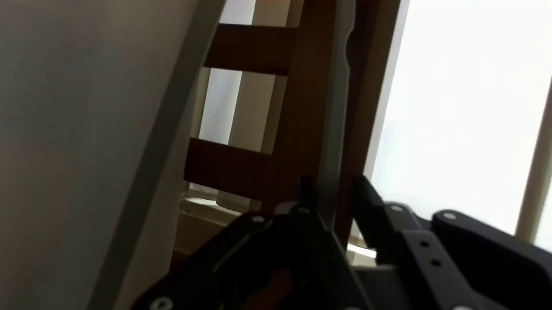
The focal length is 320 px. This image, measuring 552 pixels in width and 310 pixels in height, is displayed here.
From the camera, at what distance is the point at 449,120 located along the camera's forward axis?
26.2 centimetres

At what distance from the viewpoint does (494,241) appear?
0.104 m

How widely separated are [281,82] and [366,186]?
141 millimetres

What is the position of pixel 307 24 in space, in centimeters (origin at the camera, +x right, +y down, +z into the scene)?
(2.1, -9.6, 22.7)

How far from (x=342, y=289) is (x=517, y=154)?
9.51 inches

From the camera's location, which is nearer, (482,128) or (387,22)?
(387,22)

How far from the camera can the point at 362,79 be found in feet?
0.629

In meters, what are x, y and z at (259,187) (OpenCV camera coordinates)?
(-0.014, 0.024, 0.242)

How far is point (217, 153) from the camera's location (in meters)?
0.253

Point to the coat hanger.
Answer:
[338,98]

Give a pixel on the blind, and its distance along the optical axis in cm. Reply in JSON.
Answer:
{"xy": [453, 107], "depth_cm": 26.2}

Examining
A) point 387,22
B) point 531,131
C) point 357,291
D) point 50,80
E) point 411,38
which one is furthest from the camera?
point 411,38

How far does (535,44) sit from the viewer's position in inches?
9.56

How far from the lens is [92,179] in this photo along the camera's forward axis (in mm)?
140

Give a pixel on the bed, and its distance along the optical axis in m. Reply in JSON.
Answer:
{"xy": [301, 116], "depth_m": 0.230}

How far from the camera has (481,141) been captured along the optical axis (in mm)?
255

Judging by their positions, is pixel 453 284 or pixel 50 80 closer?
pixel 453 284

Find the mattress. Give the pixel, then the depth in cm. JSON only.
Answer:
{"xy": [64, 150], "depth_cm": 12.6}

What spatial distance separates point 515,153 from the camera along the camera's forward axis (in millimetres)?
245

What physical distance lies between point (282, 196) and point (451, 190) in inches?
5.58

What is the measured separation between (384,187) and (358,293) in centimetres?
21.3
